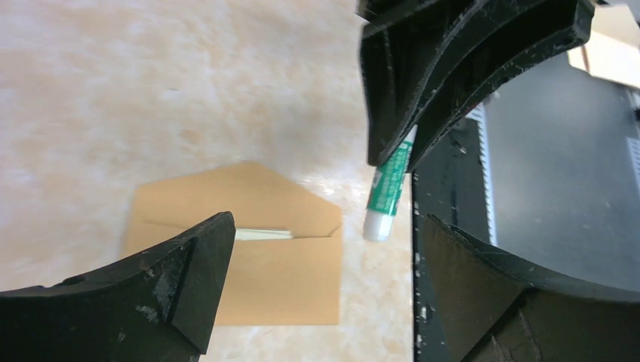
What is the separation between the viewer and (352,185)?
40.2cm

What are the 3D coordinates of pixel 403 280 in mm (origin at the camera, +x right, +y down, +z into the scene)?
(94, 120, 391)

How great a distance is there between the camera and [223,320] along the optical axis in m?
0.32

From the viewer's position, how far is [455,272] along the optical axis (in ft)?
0.35

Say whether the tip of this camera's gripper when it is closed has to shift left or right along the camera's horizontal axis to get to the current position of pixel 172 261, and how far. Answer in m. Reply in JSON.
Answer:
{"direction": "left", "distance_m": 0.044}

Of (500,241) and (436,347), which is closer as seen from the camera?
(436,347)

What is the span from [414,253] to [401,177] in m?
0.23

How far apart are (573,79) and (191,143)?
0.68 metres

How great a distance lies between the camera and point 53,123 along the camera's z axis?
31.4cm

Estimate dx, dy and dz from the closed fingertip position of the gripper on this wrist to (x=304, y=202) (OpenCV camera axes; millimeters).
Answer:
(-24, 5, 225)

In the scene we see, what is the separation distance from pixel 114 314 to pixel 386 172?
162 millimetres

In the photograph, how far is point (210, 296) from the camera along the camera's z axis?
122mm

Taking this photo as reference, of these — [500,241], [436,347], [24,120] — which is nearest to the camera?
[24,120]

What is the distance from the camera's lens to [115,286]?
0.227 feet

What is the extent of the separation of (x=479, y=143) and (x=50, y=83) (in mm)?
533

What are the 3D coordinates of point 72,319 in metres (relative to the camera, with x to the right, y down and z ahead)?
(-0.044, 0.024, 0.056)

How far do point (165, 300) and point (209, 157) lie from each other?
28.5cm

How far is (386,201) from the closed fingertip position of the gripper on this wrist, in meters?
0.07

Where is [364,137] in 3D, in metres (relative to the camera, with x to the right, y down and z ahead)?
(0.051, -0.057, 0.427)

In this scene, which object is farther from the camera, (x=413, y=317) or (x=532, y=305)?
(x=413, y=317)

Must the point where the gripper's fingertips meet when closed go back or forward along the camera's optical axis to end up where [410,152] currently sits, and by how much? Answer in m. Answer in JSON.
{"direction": "forward", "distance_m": 0.064}

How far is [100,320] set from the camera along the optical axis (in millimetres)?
63

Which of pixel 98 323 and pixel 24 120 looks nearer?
pixel 98 323

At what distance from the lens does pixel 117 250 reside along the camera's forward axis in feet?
0.99

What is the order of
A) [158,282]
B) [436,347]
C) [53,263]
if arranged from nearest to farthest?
1. [158,282]
2. [53,263]
3. [436,347]

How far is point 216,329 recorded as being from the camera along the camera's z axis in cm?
31.3

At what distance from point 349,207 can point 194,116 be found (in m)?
0.20
